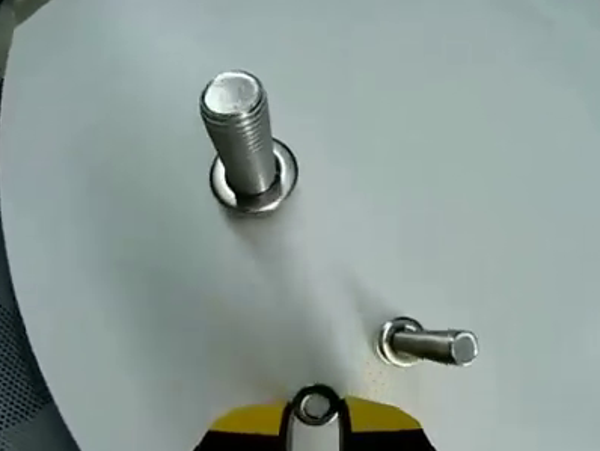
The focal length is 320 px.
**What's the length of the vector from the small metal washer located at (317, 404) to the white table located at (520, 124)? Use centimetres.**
~20.2 centimeters

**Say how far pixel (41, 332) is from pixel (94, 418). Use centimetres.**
~5.5 centimeters

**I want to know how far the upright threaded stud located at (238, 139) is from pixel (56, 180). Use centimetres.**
~14.0 centimeters

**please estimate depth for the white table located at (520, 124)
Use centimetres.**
~16.4 centimeters

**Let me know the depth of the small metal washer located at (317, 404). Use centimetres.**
~11.4 centimeters

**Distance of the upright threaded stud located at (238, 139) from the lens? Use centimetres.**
~9.0 centimeters

